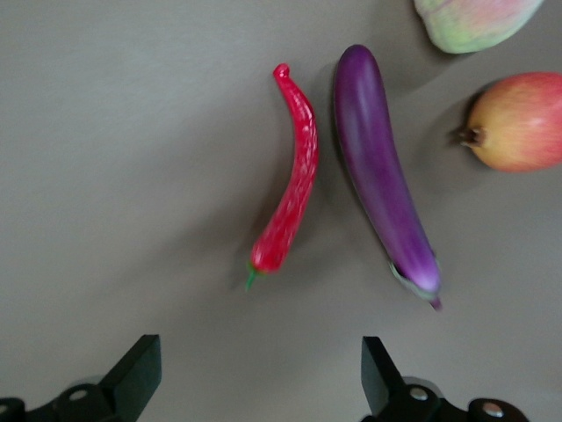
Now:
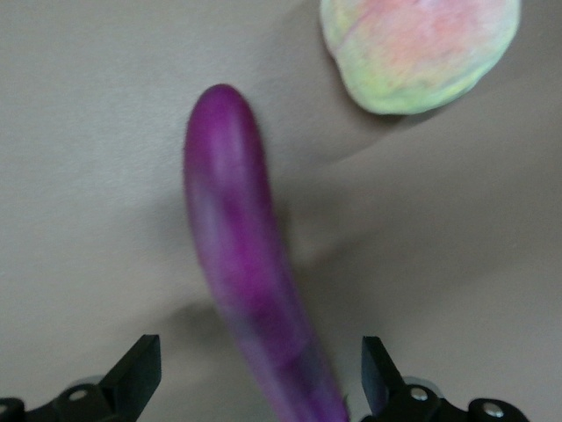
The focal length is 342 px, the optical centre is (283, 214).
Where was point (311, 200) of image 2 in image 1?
[401, 117]
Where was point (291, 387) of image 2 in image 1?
[402, 231]
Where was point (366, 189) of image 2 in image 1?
[436, 105]
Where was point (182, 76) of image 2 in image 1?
[319, 39]
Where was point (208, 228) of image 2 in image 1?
[358, 138]
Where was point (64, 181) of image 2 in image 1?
[247, 120]
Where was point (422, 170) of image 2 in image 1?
[472, 88]
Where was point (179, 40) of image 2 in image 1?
[316, 13]
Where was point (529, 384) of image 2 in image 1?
[536, 226]
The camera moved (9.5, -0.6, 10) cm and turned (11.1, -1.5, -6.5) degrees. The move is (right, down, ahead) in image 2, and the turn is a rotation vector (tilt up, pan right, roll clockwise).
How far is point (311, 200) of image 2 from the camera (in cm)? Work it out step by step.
Same point in image 1: (401, 117)
Lens distortion: small
Corrected for the turn = (401, 117) rotated by (-11.1, 1.5, 6.5) degrees = (414, 199)
Shift in x = 414 - 311 = 103 px
Pixels from centre = 414 - 283 = 131 px
Depth = (focal length * move right - pixels from centre * move ahead) / shift = (342 * 9.5 - 131 * 10) / 103 = (3249 - 1310) / 103 = 1939 / 103 = 18.8 cm
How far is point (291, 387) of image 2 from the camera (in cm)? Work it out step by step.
Same point in image 1: (402, 231)
Lens distortion: small
Corrected for the turn = (402, 231) rotated by (-11.1, 1.5, 6.5) degrees = (410, 314)
Shift in x = 410 - 291 = 119 px
Pixels from centre = 410 - 283 = 127 px
Depth = (focal length * move right - pixels from centre * move ahead) / shift = (342 * 9.5 - 127 * 10) / 119 = (3249 - 1270) / 119 = 1979 / 119 = 16.6 cm
